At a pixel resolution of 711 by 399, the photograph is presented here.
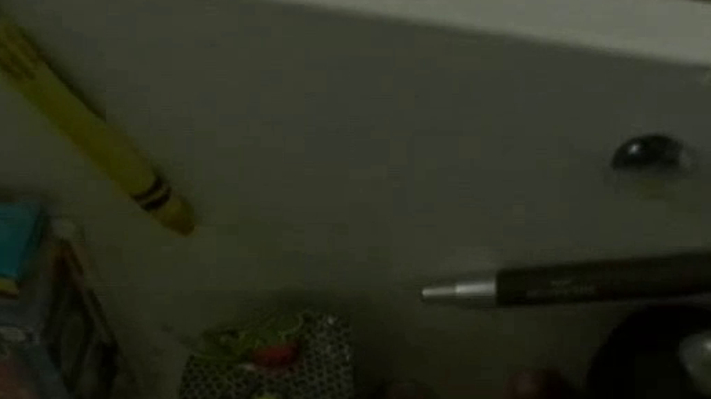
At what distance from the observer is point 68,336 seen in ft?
0.98

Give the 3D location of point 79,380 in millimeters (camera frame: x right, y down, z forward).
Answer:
(-80, 54, 316)

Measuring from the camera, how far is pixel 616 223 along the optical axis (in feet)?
0.85

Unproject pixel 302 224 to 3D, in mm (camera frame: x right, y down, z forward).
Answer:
(-13, 7, 279)

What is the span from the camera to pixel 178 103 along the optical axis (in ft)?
0.81

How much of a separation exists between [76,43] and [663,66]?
0.13m

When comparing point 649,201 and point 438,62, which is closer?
point 438,62

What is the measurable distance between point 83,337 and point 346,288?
0.255ft

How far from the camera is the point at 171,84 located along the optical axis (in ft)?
0.80

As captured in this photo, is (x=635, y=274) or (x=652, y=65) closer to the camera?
(x=652, y=65)

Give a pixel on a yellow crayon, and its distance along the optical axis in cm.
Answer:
[57,103], 24.3 cm

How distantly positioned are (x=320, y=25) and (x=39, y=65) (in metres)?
0.06

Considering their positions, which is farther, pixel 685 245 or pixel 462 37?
pixel 685 245

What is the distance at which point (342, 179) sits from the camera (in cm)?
26.2

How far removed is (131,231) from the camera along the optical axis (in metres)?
0.29

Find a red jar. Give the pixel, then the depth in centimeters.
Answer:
(268, 376), 28.2 centimeters

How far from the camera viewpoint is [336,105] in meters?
0.24

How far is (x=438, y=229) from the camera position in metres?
0.27
